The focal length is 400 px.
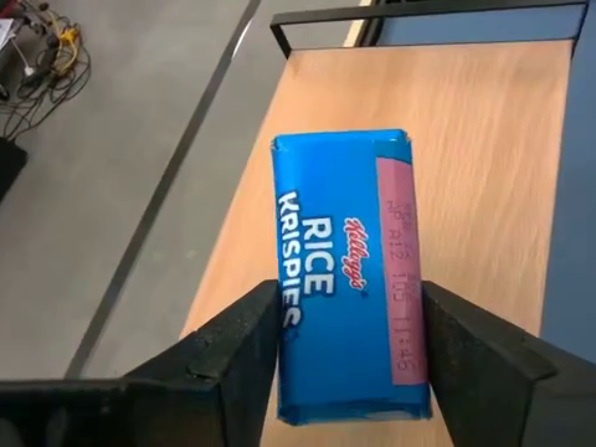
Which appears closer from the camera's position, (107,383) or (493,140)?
(107,383)

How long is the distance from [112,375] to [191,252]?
511 mm

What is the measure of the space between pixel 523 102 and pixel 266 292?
0.688ft

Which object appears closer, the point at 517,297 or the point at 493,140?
the point at 517,297

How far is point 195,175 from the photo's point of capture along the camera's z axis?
5.493 ft

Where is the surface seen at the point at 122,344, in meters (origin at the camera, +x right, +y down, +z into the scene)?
(-0.640, 0.442, 1.476)

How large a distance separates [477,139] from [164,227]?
60.35 inches

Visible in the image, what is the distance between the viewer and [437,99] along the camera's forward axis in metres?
0.250

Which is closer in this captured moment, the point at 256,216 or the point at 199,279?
the point at 256,216

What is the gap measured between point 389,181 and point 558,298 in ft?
0.939

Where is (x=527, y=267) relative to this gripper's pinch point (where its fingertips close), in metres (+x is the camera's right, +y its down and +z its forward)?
(0.099, 0.002, 0.085)

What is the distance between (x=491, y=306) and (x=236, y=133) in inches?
62.58

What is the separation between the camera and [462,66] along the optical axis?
0.828ft

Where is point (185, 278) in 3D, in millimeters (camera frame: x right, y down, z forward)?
(-413, 204, 1493)

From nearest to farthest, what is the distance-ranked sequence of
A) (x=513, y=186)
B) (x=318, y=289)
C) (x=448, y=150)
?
(x=318, y=289), (x=513, y=186), (x=448, y=150)

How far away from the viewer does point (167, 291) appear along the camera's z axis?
1.499m

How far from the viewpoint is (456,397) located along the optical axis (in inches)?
3.15

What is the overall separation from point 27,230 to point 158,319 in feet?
3.137

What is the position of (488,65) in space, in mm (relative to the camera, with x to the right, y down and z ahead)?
(119, -99, 246)

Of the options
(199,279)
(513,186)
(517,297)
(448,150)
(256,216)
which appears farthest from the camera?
(199,279)

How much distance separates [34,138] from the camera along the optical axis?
7.273 ft

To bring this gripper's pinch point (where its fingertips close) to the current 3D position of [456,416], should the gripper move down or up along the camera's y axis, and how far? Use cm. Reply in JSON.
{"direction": "down", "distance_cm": 1.9}

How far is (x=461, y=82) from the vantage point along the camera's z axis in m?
0.248

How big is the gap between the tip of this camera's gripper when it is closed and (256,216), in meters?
0.163

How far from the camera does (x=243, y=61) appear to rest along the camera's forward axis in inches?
72.59

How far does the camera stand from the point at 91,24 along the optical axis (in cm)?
249.2

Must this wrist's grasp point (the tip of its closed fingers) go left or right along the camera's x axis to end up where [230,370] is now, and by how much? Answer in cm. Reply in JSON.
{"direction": "left", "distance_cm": 2.4}
